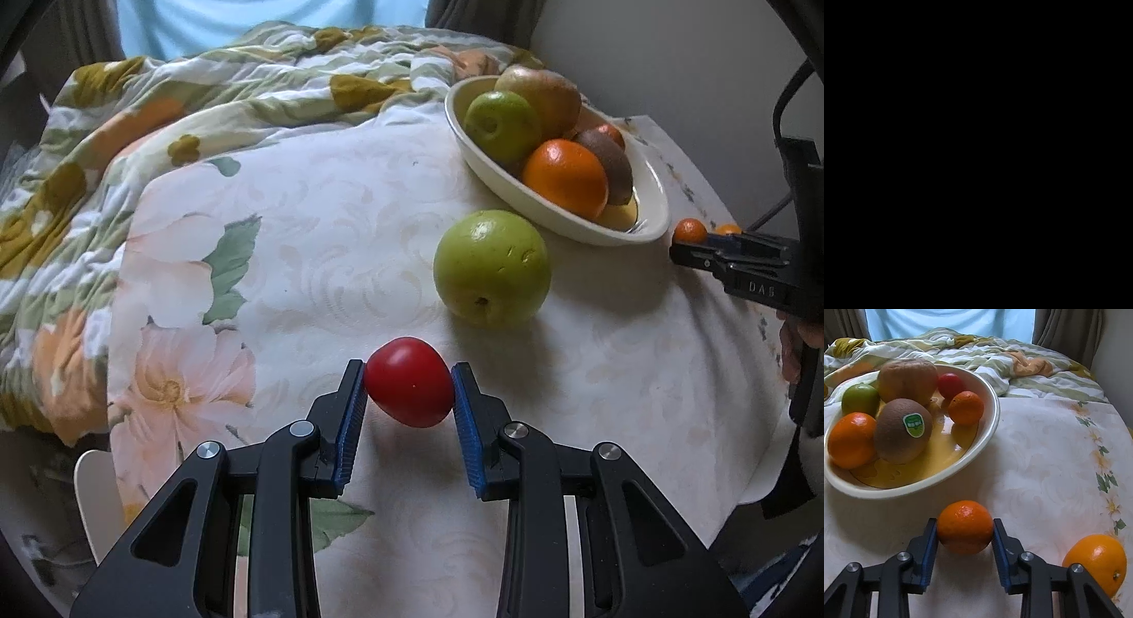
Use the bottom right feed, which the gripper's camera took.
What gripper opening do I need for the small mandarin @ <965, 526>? About 3.5 centimeters.
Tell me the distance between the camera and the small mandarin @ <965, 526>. 9.9 centimeters.
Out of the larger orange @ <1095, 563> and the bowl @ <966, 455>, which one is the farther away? The bowl is farther.
